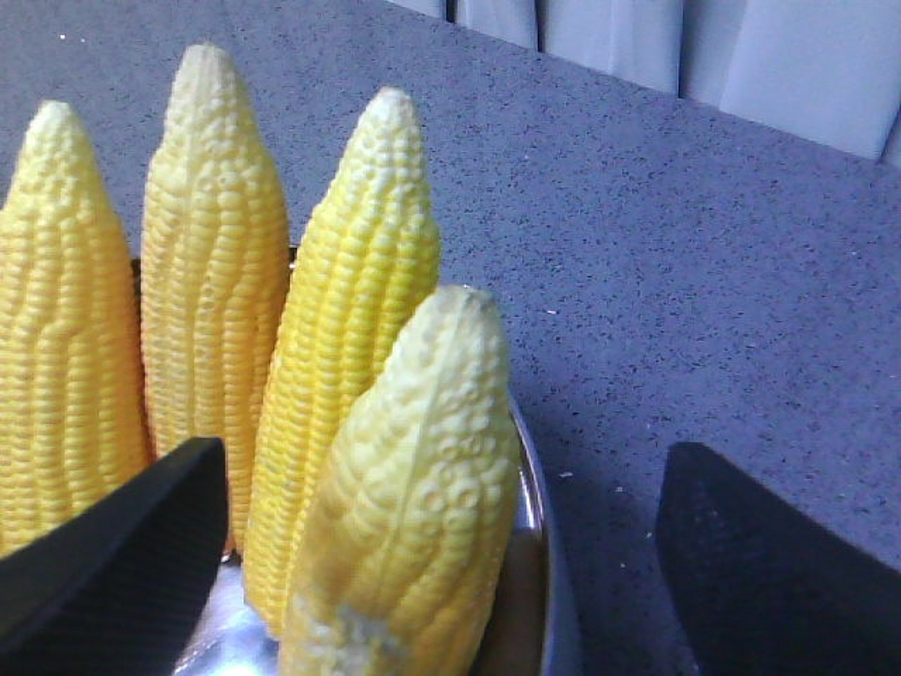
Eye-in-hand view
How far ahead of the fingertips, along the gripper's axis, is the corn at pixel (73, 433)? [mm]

93 millimetres

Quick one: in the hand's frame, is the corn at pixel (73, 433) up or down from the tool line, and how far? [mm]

down: 42 millimetres

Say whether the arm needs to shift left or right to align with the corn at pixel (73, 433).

left

